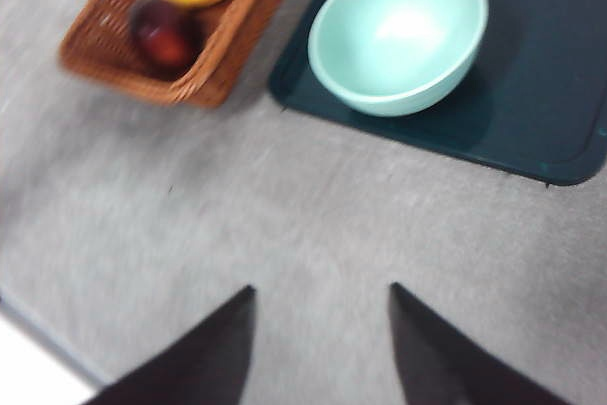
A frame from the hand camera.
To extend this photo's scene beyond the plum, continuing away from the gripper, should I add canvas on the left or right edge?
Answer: left
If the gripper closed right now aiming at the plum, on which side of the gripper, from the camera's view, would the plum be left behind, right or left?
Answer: left
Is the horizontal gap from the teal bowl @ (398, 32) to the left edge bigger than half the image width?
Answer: yes
